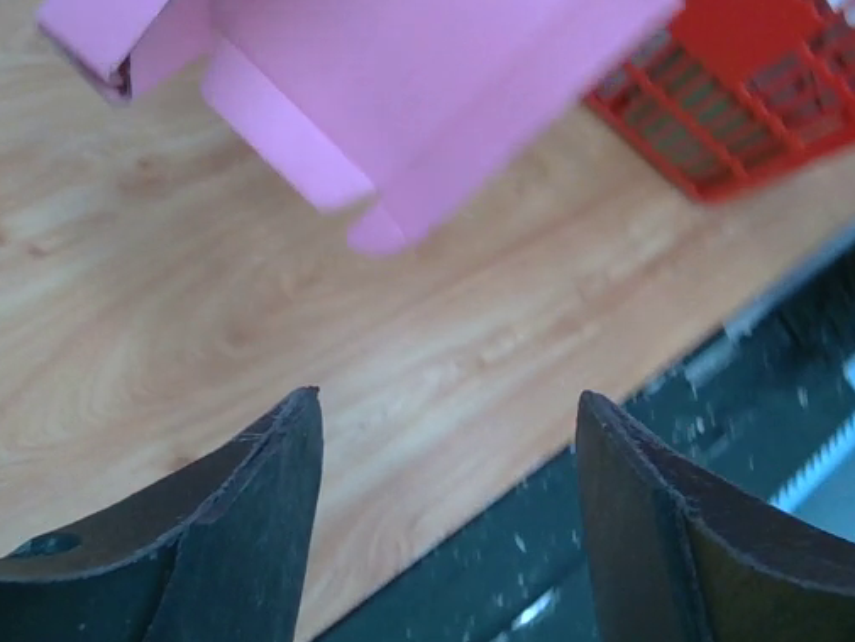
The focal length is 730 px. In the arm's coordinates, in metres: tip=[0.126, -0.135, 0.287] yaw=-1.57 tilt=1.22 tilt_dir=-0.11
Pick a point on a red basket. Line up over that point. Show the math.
Red basket: pixel (725, 139)
Spot straight below the gripper: (293, 496)
Offset right in the image ≈ 0.257 m
Offset up in the image ≈ 0.236 m
Image right, in the arm's axes = (cos(yaw), sin(yaw)) = (cos(-1.57), sin(-1.57)) = (0.001, -1.000)
Image up, in the arm's axes = (-sin(yaw), cos(yaw)) = (1.000, 0.001)
Move = offset right · image right + offset up · image up = 0.257 · (0.001, -1.000) + 0.236 · (1.000, 0.001) = (0.236, -0.257) m
New position = tip + move = (0.126, -0.135) + (0.236, -0.257) = (0.362, -0.392) m
Distance to move = √(0.236² + (-0.257)²) = 0.349 m
Lined up to begin with (within 0.02 m)? 0.349 ≥ 0.02, so no
